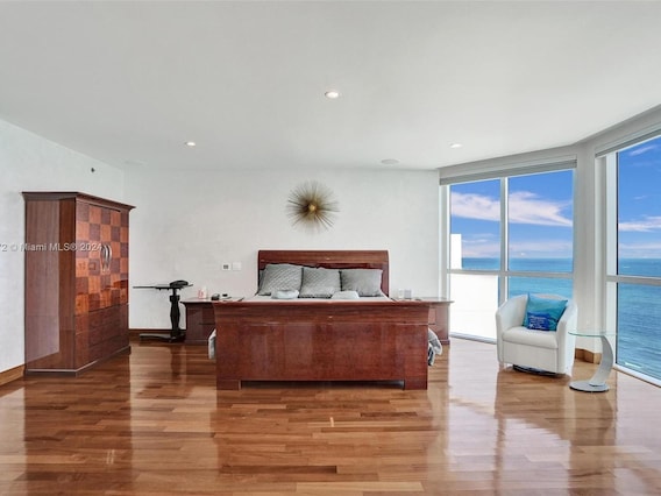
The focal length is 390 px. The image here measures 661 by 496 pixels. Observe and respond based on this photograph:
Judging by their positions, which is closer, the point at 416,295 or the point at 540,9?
the point at 540,9

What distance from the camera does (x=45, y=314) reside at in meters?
4.06

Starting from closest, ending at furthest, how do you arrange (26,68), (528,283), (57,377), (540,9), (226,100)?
(540,9), (26,68), (226,100), (57,377), (528,283)

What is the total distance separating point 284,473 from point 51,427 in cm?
185

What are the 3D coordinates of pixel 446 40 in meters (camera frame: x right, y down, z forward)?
(0.67, -1.21, 2.29)

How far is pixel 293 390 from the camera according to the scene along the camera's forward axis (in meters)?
3.58

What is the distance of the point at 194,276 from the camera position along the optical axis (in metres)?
5.98

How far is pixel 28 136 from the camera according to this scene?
408 cm

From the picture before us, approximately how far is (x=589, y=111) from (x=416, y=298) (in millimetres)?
3173

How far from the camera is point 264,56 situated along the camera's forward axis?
97.3 inches

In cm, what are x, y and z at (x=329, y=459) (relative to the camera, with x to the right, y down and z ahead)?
(0, 128, 238)

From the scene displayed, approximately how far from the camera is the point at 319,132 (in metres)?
4.08

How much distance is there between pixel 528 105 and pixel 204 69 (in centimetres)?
264

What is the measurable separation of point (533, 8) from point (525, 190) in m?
3.87

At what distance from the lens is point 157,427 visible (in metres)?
2.80

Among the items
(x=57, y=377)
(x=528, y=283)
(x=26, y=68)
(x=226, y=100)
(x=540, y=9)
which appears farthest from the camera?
(x=528, y=283)

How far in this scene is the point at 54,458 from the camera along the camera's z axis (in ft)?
7.83

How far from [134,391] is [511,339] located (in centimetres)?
382

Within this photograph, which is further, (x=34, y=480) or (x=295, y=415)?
(x=295, y=415)

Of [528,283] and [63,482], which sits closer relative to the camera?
[63,482]

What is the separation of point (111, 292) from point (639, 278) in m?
5.87

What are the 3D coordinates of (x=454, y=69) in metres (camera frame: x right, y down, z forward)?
(0.83, -1.20, 2.66)

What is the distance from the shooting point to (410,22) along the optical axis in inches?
83.3
